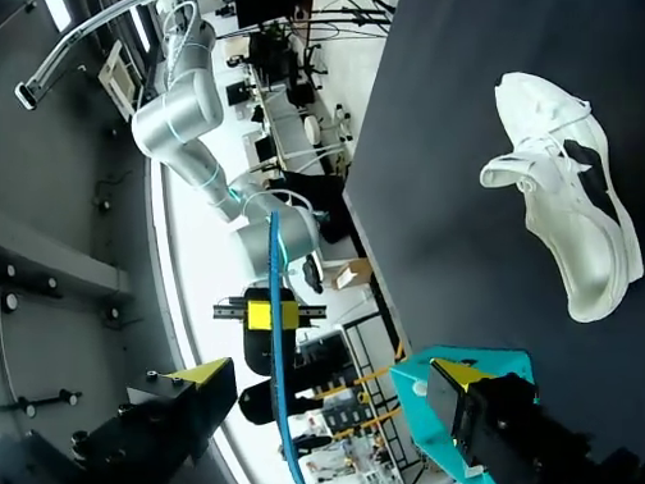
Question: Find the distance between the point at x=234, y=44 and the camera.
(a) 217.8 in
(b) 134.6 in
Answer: (b) 134.6 in

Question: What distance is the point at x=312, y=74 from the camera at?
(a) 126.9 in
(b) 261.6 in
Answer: (a) 126.9 in

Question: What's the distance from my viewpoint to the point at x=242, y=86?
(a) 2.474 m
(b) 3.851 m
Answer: (b) 3.851 m

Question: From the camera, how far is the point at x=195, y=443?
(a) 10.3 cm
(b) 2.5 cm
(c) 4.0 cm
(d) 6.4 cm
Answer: (d) 6.4 cm

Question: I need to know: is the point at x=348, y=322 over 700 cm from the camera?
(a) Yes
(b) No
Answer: (b) No

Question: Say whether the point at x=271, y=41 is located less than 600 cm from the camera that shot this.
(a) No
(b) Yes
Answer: (b) Yes

